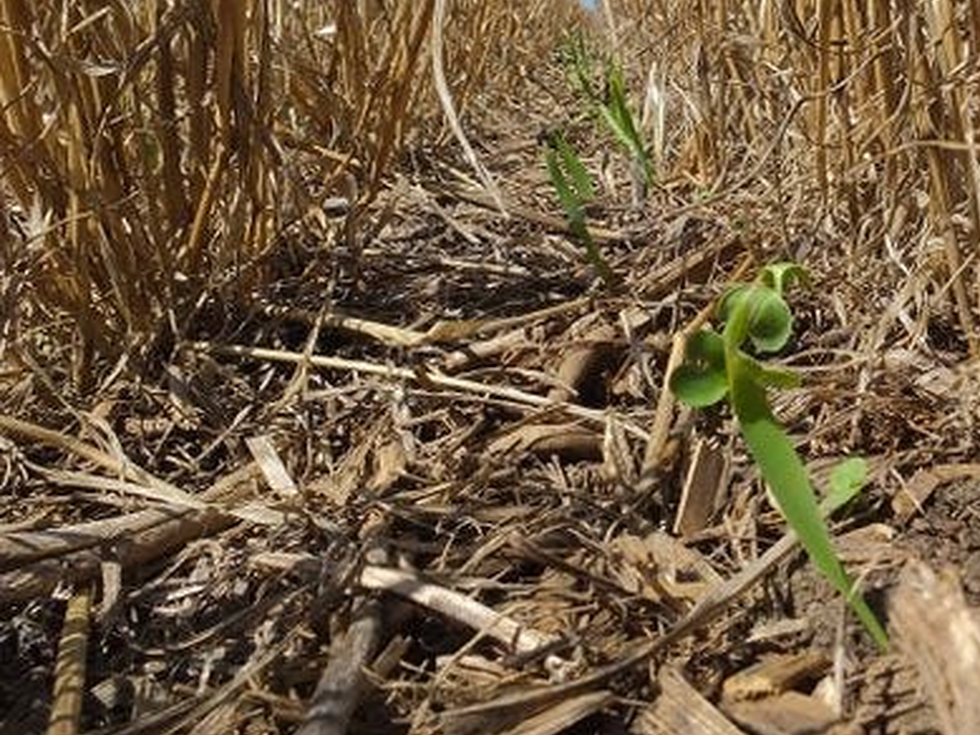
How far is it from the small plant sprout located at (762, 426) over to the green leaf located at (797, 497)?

1.4 cm

